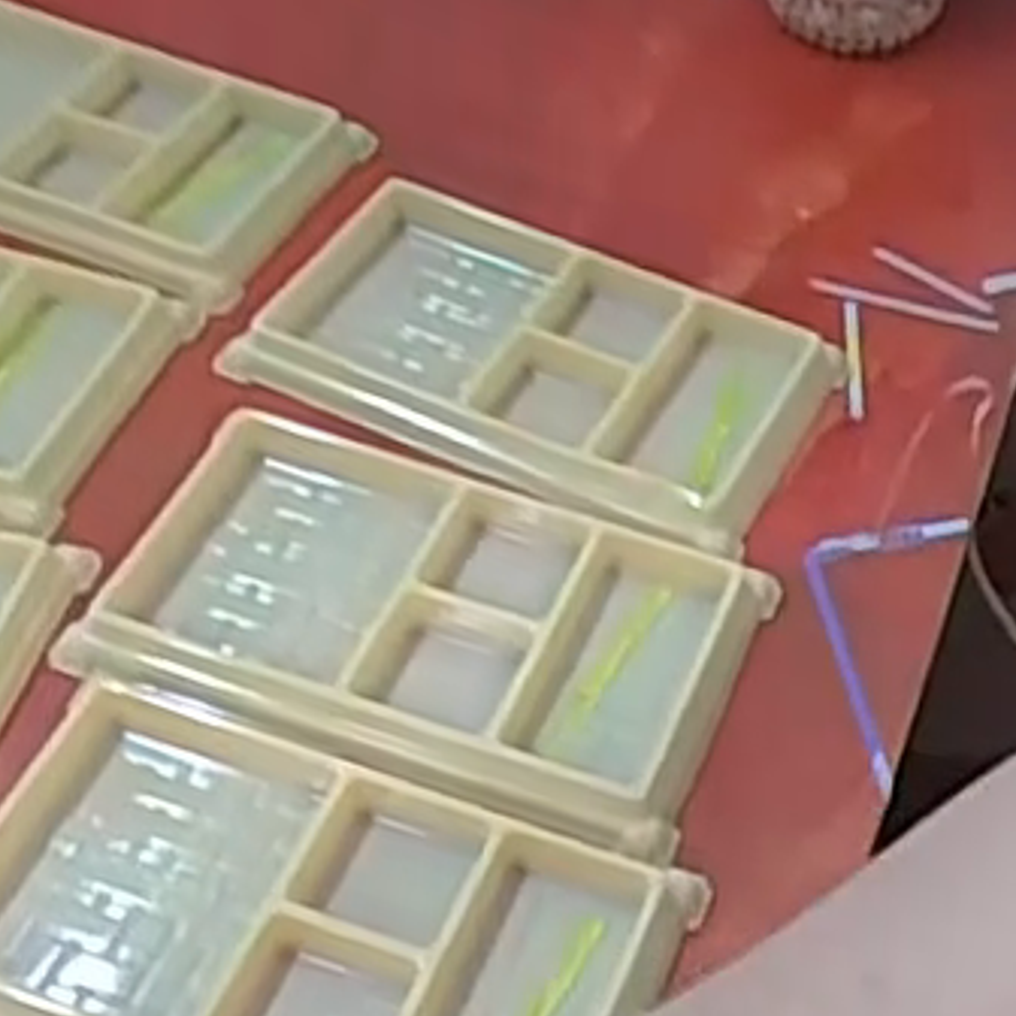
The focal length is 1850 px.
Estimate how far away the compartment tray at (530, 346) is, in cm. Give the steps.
Endpoints: (292, 277), (792, 463)
Real size: about 13.4 cm
Size in the image = sqrt((792 - 292)^2 + (463 - 277)^2) = 533 px
Depth = focal length * real size / size in the image = 1850 * 13.4 / 533 = 46.5 cm
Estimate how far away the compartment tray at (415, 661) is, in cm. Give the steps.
Endpoints: (140, 535), (718, 722)
Real size: about 13.5 cm
Size in the image = sqrt((718 - 140)^2 + (722 - 535)^2) = 607 px
Depth = focal length * real size / size in the image = 1850 * 13.5 / 607 = 41.1 cm
